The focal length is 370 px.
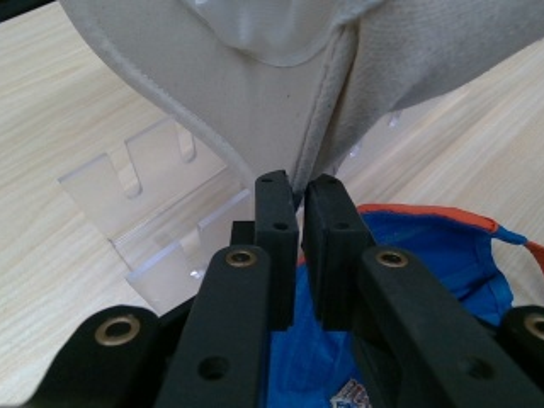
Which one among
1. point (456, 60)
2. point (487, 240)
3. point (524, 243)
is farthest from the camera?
point (487, 240)

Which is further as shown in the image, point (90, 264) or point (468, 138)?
point (468, 138)

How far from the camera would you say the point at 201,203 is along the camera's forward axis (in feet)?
0.80

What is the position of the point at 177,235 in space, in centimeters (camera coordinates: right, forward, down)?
(-5.9, 23.1, 2.0)

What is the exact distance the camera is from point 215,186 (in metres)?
0.25

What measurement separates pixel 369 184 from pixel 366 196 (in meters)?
0.01

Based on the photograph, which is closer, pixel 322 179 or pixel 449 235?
pixel 322 179

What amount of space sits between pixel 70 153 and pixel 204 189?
10.7cm

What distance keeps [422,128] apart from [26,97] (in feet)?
1.04

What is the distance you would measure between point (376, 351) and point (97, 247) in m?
0.20

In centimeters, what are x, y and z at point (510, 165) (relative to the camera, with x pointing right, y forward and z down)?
(17.1, 26.2, -2.7)

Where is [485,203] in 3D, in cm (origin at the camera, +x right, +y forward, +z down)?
(14.3, 24.5, -0.1)

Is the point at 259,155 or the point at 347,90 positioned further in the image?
the point at 259,155

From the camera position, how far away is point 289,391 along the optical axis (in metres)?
0.17

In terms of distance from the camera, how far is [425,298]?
64 millimetres

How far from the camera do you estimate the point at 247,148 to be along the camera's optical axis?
16.9 centimetres

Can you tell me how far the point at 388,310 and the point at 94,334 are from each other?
0.05m

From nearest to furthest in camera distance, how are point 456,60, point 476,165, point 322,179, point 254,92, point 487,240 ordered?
point 456,60 < point 322,179 < point 254,92 < point 487,240 < point 476,165

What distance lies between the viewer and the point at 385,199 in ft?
0.81

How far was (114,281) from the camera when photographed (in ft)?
0.71

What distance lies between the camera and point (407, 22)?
0.269 ft

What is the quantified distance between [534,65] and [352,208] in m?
0.33

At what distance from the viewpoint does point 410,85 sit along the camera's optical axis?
94mm
